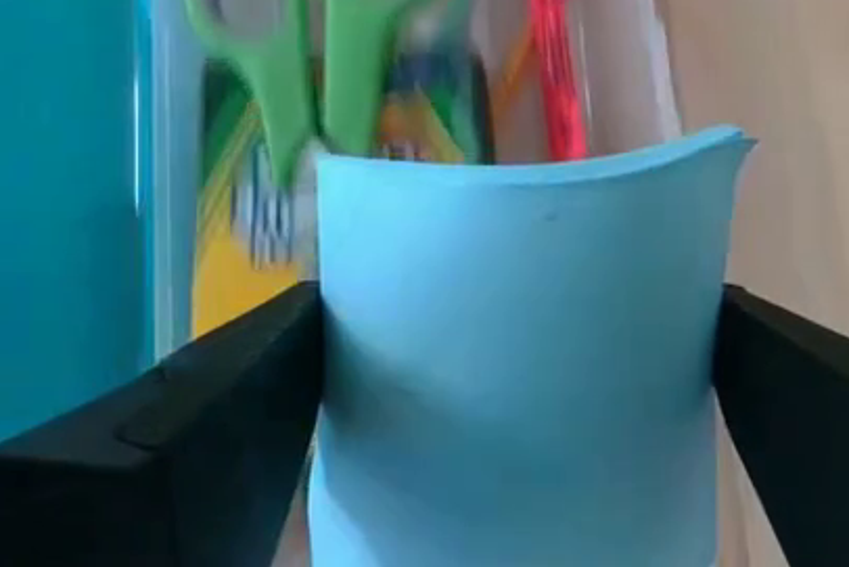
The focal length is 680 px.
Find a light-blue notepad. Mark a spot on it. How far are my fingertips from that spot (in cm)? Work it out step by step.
Where the fingertips would meet: at (532, 319), depth ≈ 11.0 cm
Light-blue notepad: at (515, 365), depth ≈ 8.1 cm
Forward = object depth − fingertip depth = 8.1 − 11.0 = -2.9 cm
Right of the fingertips ≈ -0.5 cm
Down from the fingertips ≈ 0.1 cm
Distance = √(forward² + right² + down²) = √((-2.9)² + (-0.5)² + 0.1²) = 2.9 cm
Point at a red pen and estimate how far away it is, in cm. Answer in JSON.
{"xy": [553, 17], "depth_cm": 19.6}
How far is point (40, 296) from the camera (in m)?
0.194
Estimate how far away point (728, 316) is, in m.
0.098
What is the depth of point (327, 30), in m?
0.164
